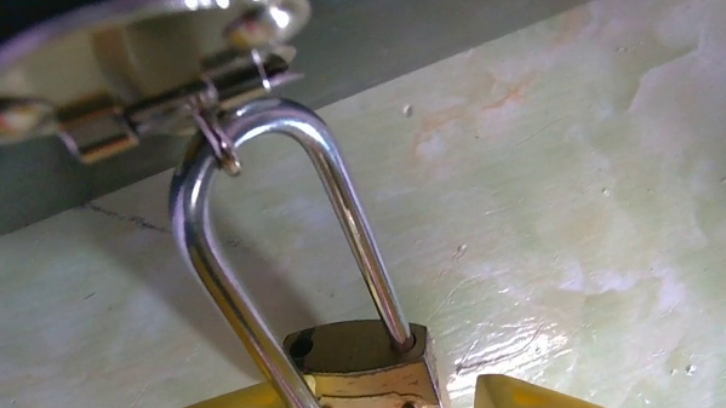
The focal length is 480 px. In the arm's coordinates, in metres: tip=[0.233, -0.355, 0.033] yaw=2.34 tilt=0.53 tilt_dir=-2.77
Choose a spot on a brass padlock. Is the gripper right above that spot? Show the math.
Brass padlock: pixel (364, 386)
Spot straight below the gripper: (393, 367)
Offset right in the picture ≈ -0.007 m
Offset up in the picture ≈ -0.002 m
Picture right, in the arm's axes = (cos(yaw), sin(yaw)) = (cos(2.34), sin(2.34)) = (-0.696, 0.718)
Picture up, in the arm's axes = (-sin(yaw), cos(yaw)) = (-0.718, -0.696)
Move = offset right · picture right + offset up · picture up = -0.007 · (-0.696, 0.718) + (-0.002) · (-0.718, -0.696) = (0.006, -0.004) m
Goal = tip + move = (0.233, -0.355) + (0.006, -0.004) = (0.239, -0.359) m
Length of the move = √(0.006² + (-0.004)²) = 0.007 m
Lined up (within 0.02 m)? 0.007 < 0.02, so yes
